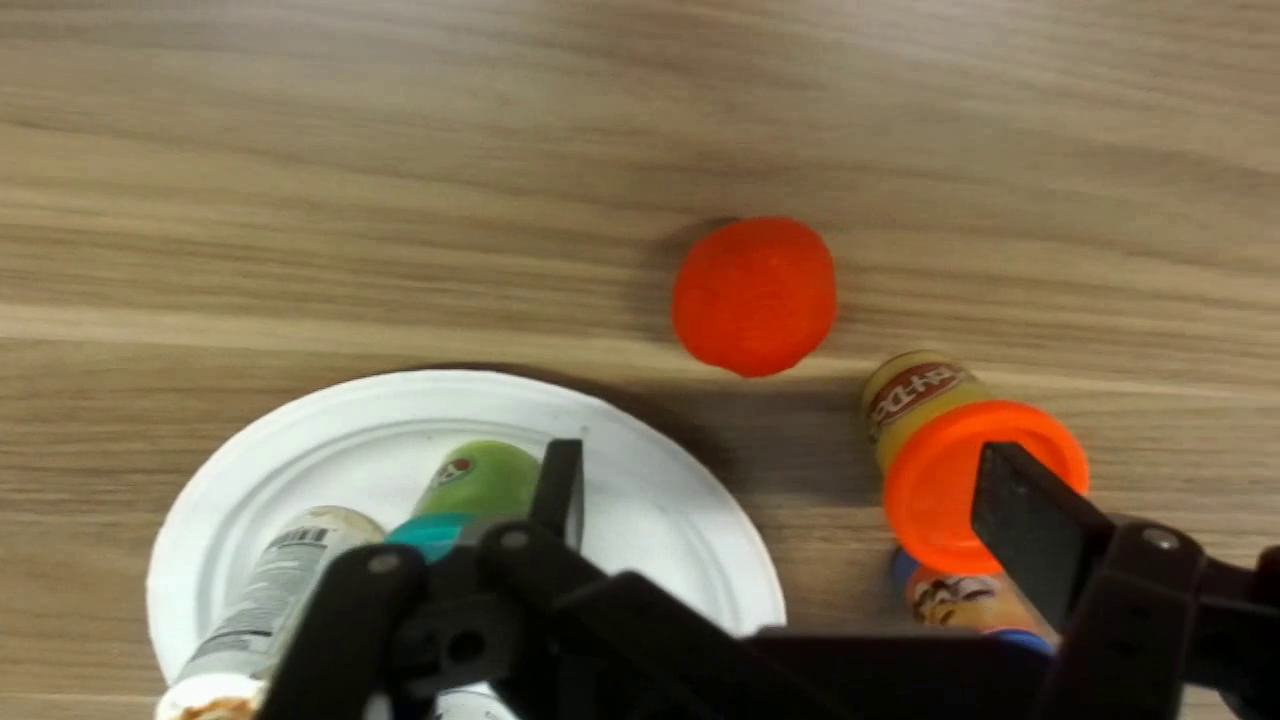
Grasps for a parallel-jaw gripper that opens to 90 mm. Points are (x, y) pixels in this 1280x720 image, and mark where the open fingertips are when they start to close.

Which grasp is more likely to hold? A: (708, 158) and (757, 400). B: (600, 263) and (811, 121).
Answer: A

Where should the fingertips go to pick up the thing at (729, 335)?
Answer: [[640, 336], [856, 229]]

